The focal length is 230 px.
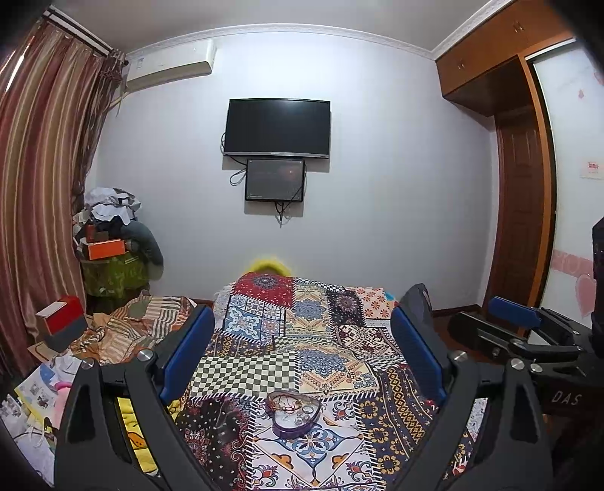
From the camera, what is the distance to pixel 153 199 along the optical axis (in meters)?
1.55

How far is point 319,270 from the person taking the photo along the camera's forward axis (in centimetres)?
173.2

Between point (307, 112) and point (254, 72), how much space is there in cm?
59.2

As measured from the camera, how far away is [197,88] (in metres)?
1.42

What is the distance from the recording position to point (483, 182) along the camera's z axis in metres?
1.68

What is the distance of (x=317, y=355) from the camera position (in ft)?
1.76

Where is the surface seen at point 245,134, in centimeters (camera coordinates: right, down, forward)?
(-40.2, -76.0, 145.9)

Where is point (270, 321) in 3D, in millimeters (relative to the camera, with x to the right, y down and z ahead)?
(-116, 283, 805)

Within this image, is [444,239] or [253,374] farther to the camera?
[444,239]

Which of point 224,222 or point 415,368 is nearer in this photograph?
point 415,368

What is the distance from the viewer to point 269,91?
1471 mm

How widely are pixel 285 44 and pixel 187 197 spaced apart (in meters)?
1.51

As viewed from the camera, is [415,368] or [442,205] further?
[442,205]

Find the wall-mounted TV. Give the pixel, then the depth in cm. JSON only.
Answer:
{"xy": [278, 127], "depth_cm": 146.5}

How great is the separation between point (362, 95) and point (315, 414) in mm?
1933

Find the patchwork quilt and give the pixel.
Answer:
[302, 340]

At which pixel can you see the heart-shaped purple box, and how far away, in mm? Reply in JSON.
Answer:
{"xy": [293, 414], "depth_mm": 334}

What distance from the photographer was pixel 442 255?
177.1 cm

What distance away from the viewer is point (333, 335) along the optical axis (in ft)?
2.55

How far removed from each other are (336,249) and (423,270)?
809 millimetres
